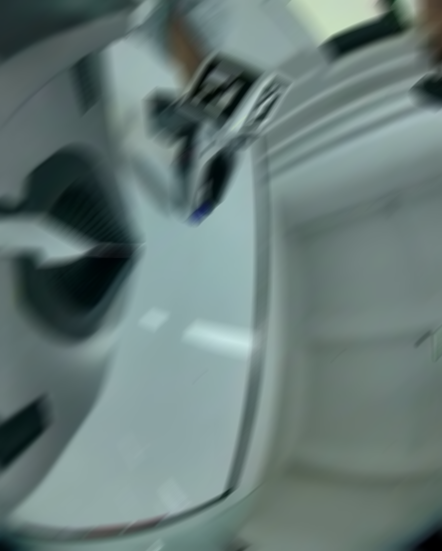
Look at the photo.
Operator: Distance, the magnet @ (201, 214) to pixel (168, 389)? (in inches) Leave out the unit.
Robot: 9.7
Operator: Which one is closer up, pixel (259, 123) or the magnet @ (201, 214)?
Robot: pixel (259, 123)
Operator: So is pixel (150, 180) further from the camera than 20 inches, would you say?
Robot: no
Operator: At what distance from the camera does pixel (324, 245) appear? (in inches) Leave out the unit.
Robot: 69.6
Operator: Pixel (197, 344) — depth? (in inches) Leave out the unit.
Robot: 8.8
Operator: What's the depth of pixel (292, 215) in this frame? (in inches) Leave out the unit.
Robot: 66.5
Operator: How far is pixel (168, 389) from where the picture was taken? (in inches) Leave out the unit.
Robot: 7.1
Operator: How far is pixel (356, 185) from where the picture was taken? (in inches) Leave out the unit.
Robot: 43.6
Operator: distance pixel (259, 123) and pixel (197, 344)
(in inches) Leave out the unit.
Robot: 11.2
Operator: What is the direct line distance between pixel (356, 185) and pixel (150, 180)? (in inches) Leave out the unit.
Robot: 72.0
